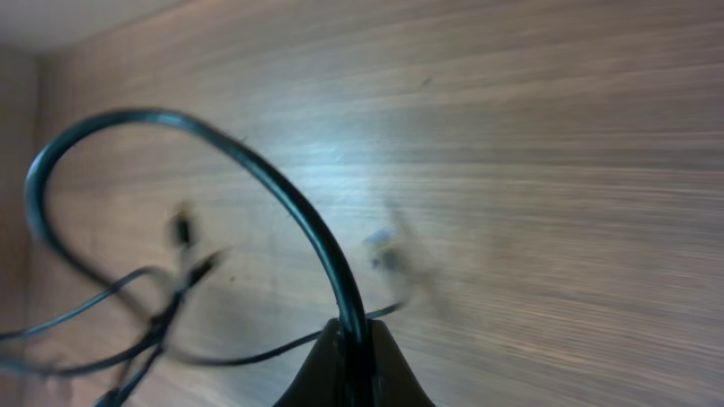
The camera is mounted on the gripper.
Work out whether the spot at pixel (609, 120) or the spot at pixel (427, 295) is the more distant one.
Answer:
the spot at pixel (427, 295)
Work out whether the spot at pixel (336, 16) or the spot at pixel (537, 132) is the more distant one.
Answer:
the spot at pixel (336, 16)
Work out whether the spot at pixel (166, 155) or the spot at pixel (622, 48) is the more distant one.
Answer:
the spot at pixel (166, 155)
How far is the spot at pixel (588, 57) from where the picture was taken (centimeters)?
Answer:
27 cm
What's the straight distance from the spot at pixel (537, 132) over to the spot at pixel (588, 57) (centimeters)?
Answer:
6 cm
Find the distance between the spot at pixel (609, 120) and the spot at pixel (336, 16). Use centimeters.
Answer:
27 cm
